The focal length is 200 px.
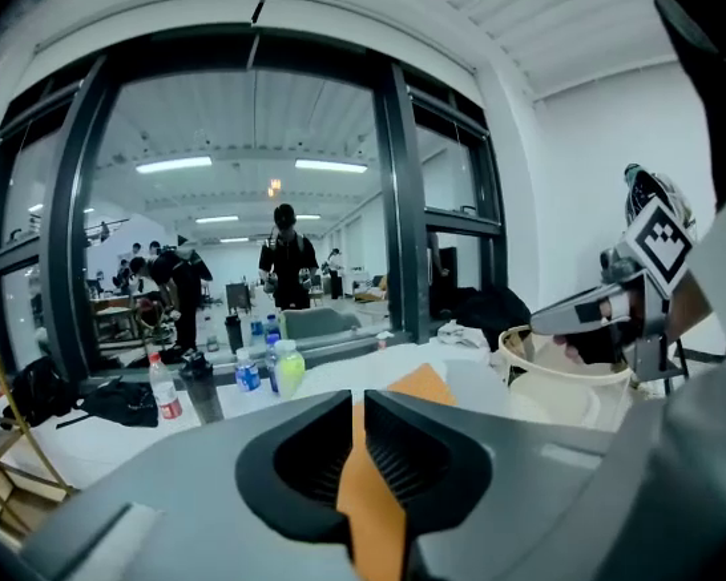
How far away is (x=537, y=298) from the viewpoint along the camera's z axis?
1157 millimetres

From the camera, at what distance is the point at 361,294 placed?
4873mm

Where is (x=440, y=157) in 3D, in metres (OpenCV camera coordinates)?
(1.317, -2.270, 2.943)

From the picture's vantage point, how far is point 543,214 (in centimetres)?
116.3

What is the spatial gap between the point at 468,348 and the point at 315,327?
88.0cm

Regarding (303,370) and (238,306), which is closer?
(303,370)

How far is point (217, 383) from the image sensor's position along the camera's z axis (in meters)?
0.597

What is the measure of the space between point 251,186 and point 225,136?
1753 millimetres

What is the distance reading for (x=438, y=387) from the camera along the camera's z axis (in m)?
0.411

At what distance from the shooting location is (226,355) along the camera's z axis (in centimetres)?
85.0

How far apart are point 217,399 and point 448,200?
358.6 cm

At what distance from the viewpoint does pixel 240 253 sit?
15.799ft

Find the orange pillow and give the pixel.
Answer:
[374,517]

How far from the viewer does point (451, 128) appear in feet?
3.764

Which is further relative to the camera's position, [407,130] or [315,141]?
[315,141]

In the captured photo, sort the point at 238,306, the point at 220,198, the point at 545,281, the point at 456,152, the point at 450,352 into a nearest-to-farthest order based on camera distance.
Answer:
the point at 450,352 → the point at 545,281 → the point at 456,152 → the point at 220,198 → the point at 238,306

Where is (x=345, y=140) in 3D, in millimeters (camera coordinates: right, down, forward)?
(-282, -2394, 2767)

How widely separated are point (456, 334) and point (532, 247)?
92.2 centimetres
